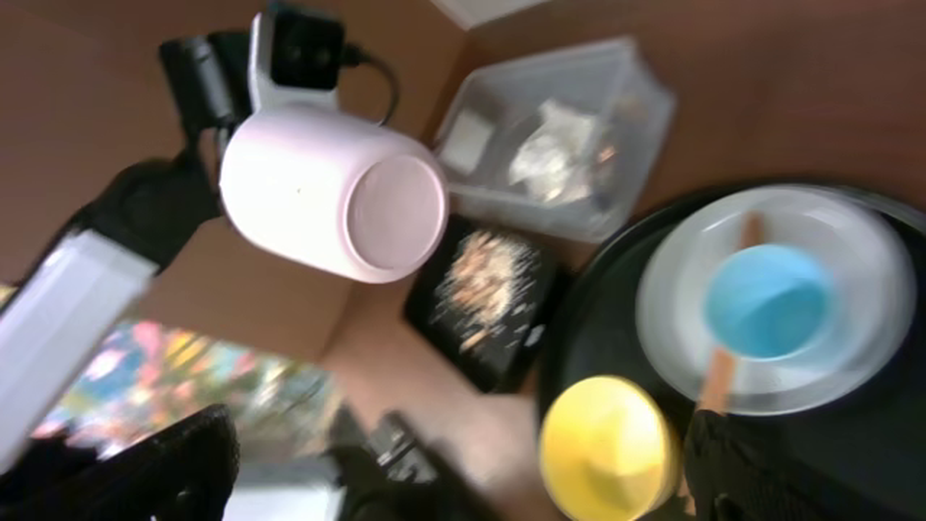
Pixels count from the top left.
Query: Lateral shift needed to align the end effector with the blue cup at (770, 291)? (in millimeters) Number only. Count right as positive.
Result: 205
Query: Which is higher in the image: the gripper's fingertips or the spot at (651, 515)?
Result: the gripper's fingertips
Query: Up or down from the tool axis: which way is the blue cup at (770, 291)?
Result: down
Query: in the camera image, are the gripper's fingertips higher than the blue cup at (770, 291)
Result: no
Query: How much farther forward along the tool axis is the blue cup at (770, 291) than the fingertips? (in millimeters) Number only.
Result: 202
